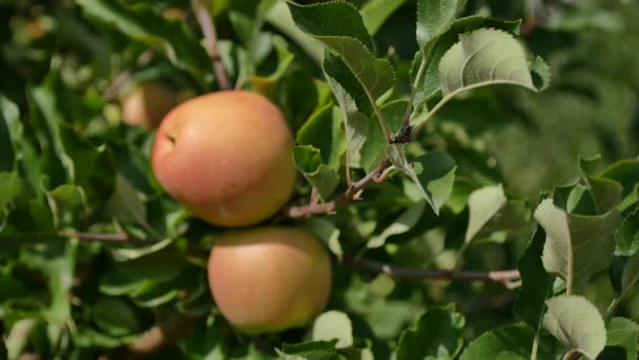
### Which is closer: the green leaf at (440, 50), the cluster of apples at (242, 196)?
green leaf

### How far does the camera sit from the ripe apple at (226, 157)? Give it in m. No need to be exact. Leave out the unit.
0.66

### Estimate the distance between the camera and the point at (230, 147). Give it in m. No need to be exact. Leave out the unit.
0.66

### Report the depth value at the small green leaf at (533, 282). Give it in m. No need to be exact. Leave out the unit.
0.62

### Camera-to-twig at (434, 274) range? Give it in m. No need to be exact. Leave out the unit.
0.69

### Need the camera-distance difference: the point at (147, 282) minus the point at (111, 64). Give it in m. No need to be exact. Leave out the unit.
-0.18

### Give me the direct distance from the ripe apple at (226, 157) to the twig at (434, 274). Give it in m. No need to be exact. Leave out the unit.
0.13

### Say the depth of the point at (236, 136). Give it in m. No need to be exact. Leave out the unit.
0.66

